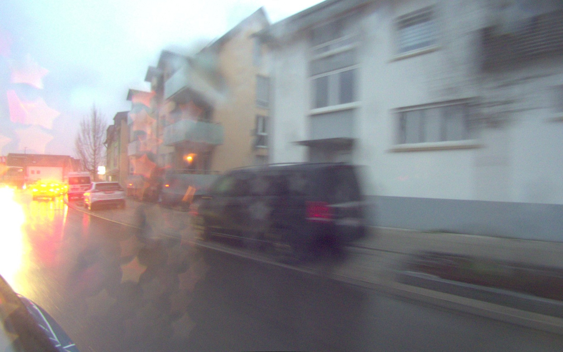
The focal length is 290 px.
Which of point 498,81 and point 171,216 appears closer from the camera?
point 498,81

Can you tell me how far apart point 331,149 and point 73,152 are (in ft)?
66.7

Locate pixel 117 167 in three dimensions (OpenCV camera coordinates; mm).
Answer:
(-17248, -822, 31617)

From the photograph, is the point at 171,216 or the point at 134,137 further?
the point at 134,137

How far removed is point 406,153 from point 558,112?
338cm

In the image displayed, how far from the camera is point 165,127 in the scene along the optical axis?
21324 mm

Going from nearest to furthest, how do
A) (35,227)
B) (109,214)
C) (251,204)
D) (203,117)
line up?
(251,204), (35,227), (109,214), (203,117)

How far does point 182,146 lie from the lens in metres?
17.1

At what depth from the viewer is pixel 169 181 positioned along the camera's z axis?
55.6ft

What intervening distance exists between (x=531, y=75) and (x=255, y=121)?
56.3 feet

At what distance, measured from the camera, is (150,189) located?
22156 millimetres

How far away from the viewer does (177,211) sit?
51.3ft

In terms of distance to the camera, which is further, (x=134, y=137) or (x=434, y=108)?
(x=134, y=137)

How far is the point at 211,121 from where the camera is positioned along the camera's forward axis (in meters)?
18.0

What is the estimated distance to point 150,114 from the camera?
78.3ft

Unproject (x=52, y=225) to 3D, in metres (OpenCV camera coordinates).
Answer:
(-8.73, 1.92, 11.38)

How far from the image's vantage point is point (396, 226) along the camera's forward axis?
8871mm

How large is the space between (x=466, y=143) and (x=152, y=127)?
21658mm

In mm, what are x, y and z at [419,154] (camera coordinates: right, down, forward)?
(4140, -591, 8530)

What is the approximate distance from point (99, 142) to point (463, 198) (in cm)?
2384

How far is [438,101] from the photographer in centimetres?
825

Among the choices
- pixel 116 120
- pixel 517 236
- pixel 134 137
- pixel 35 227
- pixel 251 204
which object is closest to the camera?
pixel 251 204

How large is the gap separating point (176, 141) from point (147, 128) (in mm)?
9686
